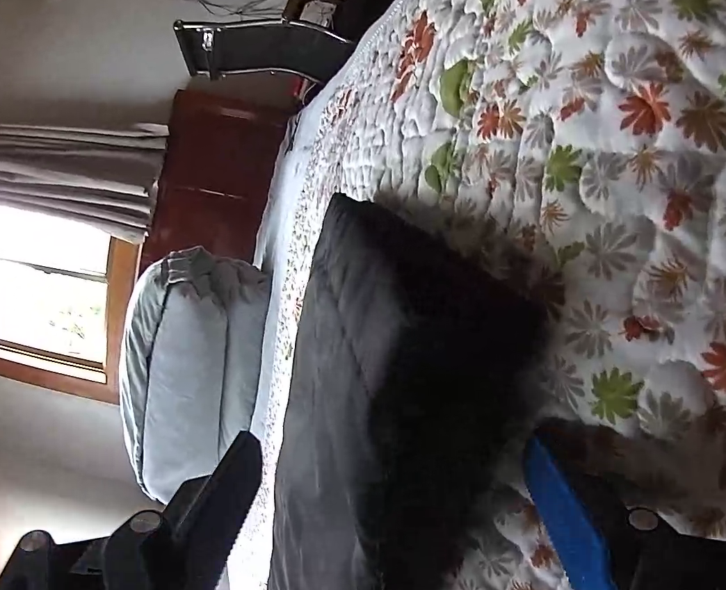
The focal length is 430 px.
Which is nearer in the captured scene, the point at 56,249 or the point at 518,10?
the point at 518,10

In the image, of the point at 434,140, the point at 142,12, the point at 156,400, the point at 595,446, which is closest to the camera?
the point at 595,446

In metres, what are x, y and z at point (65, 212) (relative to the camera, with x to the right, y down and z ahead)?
(-1.459, -0.425, 1.691)

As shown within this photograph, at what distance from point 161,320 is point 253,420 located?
0.381 metres

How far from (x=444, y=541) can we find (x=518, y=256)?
10.3cm

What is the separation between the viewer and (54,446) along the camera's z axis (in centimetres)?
208.4

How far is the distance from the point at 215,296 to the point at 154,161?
1.066 meters

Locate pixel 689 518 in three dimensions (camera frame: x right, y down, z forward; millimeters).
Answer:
(71, 48, 63)

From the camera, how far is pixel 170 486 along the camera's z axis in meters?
1.101

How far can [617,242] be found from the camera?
0.085 m

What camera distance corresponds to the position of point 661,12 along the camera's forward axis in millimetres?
66

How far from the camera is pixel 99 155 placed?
1.686 meters

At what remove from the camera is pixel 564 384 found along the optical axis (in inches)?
3.88

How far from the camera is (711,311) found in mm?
65

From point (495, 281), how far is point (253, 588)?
0.971 meters

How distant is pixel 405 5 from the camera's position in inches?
12.38

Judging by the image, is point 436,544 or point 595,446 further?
point 436,544

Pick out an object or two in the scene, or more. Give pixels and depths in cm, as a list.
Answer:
- pants (413,349): 10.5 cm
